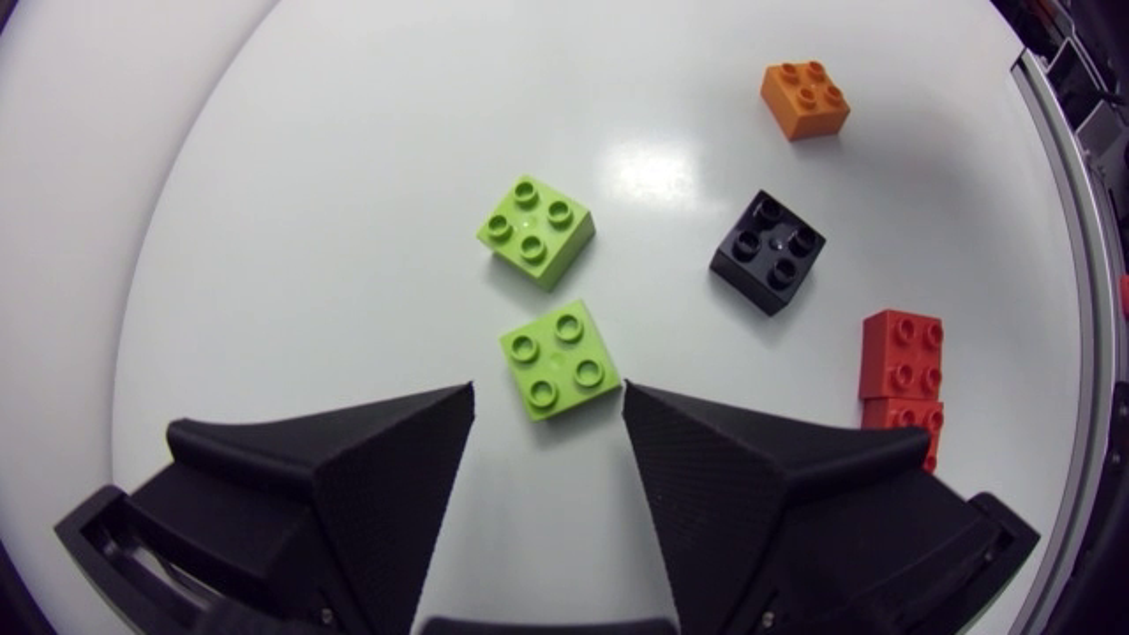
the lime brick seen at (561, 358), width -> Approximately 31 mm.
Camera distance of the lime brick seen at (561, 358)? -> Approximately 128 mm.
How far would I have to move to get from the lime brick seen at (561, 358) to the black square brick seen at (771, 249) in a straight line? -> Approximately 82 mm.
